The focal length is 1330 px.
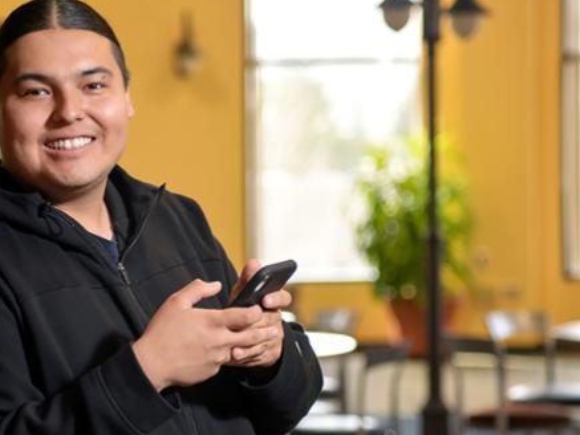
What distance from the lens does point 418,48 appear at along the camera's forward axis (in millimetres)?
10559

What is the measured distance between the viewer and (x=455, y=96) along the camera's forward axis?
10.3 meters

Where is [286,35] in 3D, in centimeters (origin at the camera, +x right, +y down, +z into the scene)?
(-3, -144, 1054)

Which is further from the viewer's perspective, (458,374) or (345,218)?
(345,218)

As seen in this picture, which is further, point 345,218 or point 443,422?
point 345,218

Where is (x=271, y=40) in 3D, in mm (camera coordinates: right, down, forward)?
(-147, -1396, 10514)

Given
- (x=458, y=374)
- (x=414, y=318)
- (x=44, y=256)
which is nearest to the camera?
(x=44, y=256)

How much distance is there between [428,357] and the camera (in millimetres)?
5927

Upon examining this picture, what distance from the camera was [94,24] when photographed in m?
1.34

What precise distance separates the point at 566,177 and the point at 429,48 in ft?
15.7

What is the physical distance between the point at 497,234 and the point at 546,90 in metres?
1.18

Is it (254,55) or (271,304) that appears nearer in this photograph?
(271,304)

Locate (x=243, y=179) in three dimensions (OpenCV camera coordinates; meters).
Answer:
(-0.09, -0.08, 2.65)

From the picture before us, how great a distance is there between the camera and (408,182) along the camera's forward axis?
32.6 feet

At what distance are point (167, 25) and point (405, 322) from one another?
770cm

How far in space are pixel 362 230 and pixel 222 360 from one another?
8906 mm

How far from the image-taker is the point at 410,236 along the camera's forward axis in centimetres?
990

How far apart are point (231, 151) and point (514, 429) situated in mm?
2598

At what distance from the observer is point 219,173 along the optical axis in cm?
225

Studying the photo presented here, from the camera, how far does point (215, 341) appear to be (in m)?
1.27

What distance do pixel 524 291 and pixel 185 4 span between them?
721cm

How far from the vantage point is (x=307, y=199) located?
35.2 ft

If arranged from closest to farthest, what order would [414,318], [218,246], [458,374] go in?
[218,246]
[458,374]
[414,318]
